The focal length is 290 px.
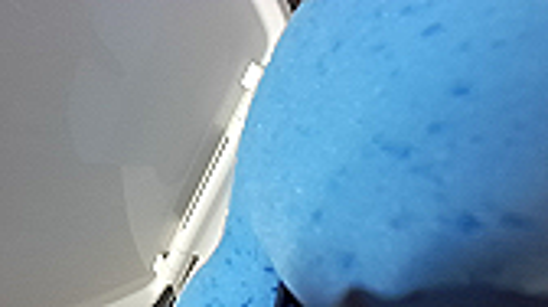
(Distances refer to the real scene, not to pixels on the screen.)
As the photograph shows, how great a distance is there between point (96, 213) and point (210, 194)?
0.088 metres

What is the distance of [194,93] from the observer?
212 mm

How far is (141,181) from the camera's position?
0.227 metres

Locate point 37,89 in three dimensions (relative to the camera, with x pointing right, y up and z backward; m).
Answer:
(-0.128, 0.037, -0.158)

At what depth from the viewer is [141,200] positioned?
0.774 ft

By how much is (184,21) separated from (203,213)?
0.151m

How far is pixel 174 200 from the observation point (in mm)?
251

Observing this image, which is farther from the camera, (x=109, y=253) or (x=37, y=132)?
(x=109, y=253)

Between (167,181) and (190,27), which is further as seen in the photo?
(167,181)

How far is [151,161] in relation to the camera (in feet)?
0.729

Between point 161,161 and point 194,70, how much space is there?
0.077 metres

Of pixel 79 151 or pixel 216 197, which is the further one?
pixel 216 197

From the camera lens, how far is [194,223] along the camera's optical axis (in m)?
0.249

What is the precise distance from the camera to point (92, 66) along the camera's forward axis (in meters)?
0.169

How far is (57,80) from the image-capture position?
161 mm

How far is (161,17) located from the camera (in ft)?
0.581

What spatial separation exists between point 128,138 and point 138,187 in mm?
46

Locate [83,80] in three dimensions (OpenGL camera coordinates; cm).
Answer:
(-10.9, 4.6, -16.9)

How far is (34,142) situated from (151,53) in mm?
88

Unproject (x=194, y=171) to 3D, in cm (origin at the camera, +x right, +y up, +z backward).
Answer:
(-6.2, -1.3, -24.4)
